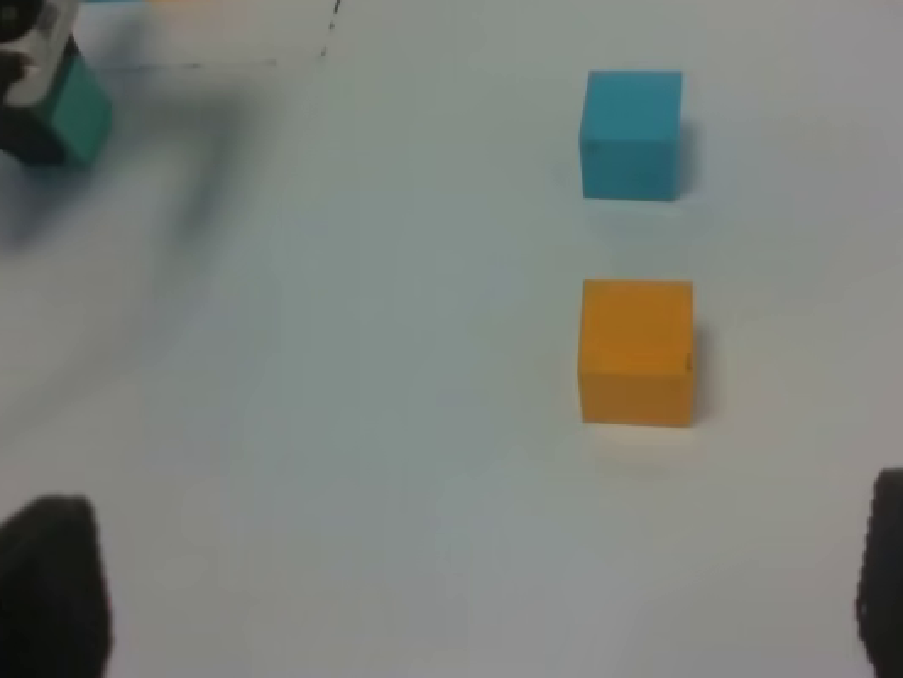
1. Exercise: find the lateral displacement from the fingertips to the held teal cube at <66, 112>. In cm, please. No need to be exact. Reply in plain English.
The arm's lateral step to align the jaws with the held teal cube at <66, 112> is 17 centimetres left.
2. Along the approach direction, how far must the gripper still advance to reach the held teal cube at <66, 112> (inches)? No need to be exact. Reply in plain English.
The along-axis distance from the fingertips to the held teal cube at <66, 112> works out to 14 inches.
